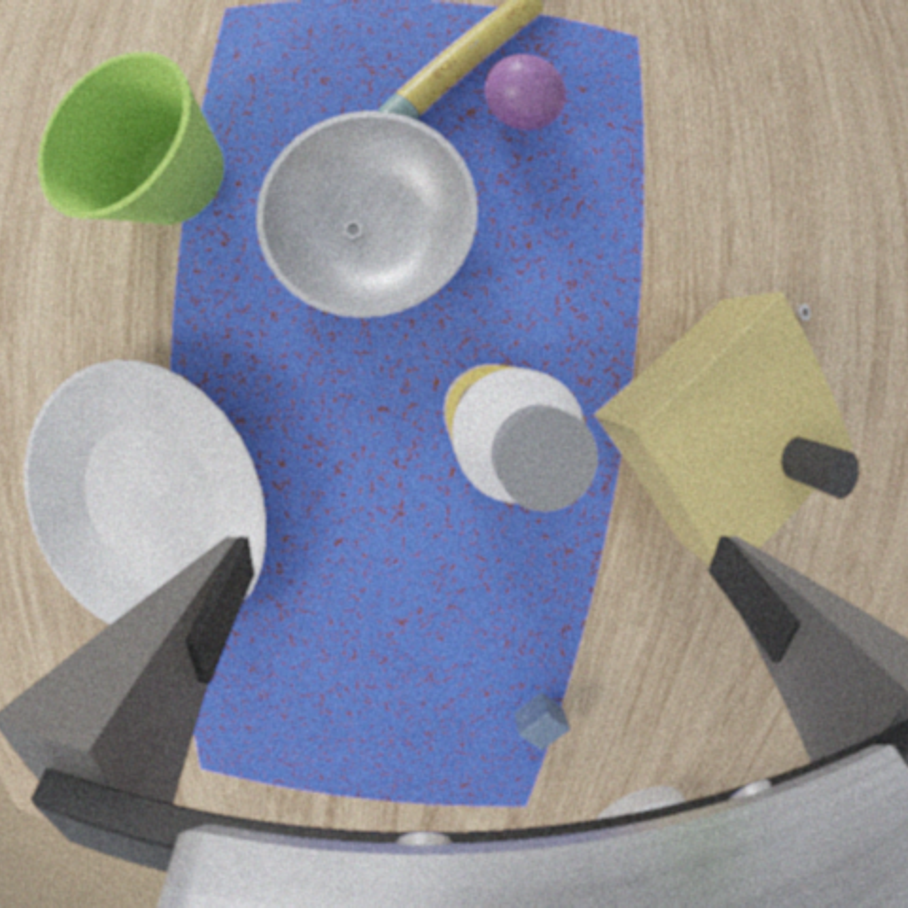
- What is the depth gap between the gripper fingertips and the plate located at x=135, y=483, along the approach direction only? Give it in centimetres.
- The gripper's remaining advance to be level with the plate located at x=135, y=483 is 16.5 cm.
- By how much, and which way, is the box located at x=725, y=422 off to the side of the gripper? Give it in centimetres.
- The left-right offset of the box located at x=725, y=422 with respect to the end effector is 13.1 cm right.
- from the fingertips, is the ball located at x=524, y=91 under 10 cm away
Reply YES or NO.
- NO.
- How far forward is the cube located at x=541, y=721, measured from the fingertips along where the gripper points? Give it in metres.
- The gripper's remaining advance to be level with the cube located at x=541, y=721 is 0.109 m.
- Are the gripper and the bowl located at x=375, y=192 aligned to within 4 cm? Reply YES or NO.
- NO.
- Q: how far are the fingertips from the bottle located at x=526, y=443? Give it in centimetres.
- Measured from the fingertips, the bottle located at x=526, y=443 is 4.9 cm away.
